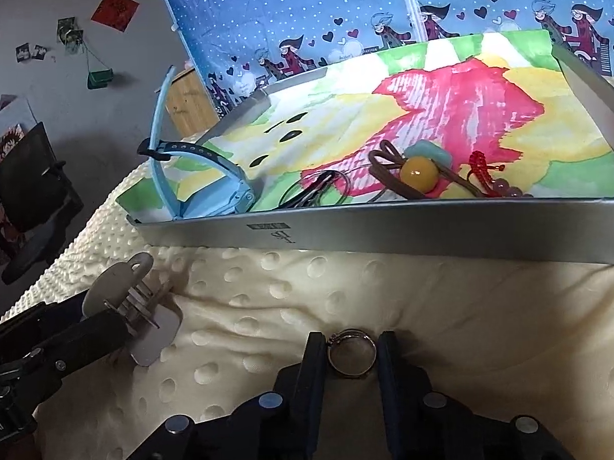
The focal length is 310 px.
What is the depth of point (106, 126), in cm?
146.1
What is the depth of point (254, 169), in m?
0.238
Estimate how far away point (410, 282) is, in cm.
11.9
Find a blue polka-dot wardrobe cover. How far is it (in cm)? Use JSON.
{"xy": [273, 7], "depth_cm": 60.9}
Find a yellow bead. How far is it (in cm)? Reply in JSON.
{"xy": [418, 172], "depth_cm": 13.7}
